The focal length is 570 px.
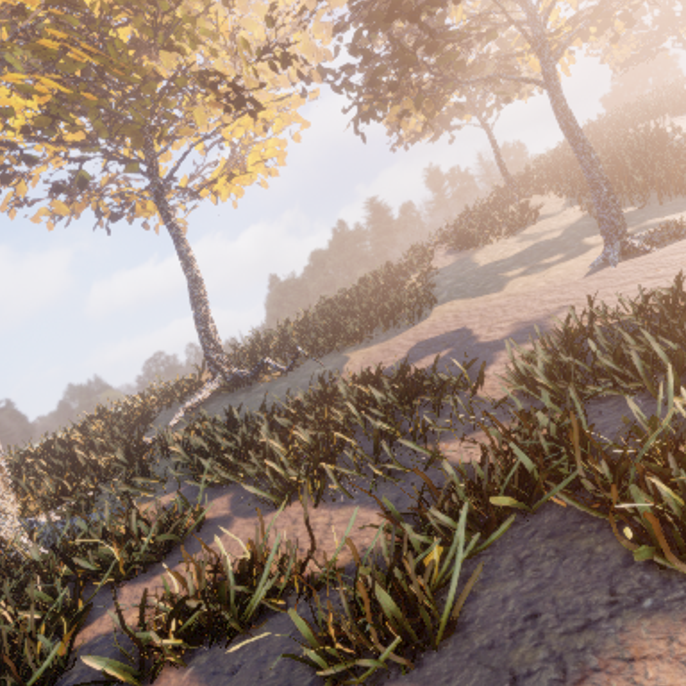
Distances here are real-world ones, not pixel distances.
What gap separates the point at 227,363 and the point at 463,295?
31.9ft

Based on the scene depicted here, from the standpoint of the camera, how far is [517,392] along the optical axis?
11.2m

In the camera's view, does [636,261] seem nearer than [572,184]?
Yes

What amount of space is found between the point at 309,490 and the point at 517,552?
442 cm

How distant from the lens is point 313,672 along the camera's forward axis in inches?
231

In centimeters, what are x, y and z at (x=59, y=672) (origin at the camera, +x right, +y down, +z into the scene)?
(-373, 434, 776)

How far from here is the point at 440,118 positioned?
33642mm

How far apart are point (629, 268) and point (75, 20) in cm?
1740

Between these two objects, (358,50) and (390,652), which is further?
(358,50)

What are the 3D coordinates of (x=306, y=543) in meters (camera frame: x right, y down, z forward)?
(-0.54, 2.98, 8.64)

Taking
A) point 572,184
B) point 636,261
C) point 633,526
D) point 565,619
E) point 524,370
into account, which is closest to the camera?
point 565,619

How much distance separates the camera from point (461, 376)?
43.2ft

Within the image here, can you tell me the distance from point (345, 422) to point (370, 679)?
298 inches

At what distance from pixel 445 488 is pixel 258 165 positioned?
2253 cm

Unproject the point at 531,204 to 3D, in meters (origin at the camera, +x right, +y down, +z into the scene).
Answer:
(10.90, -8.04, 32.58)

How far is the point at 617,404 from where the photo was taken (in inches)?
352

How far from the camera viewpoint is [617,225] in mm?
18703

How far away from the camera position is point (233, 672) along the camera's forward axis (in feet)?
21.0

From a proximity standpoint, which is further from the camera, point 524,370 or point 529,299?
point 529,299

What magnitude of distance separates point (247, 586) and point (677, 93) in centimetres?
4983

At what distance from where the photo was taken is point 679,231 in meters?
17.6

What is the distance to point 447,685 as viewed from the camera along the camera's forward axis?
5.03m

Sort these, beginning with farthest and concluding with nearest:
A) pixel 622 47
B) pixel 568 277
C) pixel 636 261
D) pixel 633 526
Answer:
1. pixel 622 47
2. pixel 568 277
3. pixel 636 261
4. pixel 633 526
